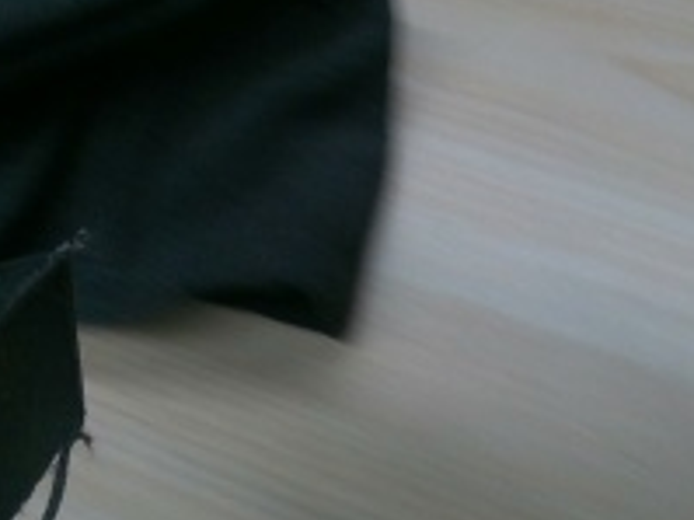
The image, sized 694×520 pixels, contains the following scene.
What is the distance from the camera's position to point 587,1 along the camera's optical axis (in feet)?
0.606

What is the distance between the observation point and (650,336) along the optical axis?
0.494ft

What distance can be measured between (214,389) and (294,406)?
0.054ft

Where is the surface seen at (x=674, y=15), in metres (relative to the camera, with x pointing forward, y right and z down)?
(0.181, 0.080, -0.060)

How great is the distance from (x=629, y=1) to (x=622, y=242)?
0.216ft

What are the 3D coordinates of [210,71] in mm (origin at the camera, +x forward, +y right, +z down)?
(173, -31, -43)

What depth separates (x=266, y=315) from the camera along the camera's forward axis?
15.5cm

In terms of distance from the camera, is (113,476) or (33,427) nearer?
(33,427)

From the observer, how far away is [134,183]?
163 mm

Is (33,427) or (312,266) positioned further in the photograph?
(312,266)

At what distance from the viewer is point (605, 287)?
0.155m

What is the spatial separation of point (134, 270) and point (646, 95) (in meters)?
0.121

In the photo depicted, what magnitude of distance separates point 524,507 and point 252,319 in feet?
0.207

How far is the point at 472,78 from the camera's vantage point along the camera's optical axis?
7.05 inches

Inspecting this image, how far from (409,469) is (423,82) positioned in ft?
0.295

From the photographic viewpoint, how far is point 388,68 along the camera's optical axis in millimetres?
176

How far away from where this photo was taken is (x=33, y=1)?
161 mm

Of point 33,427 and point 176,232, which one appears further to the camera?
point 176,232

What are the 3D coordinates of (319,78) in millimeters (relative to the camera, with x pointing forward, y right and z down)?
(170, -6, -41)

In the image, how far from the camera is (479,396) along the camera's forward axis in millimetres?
148
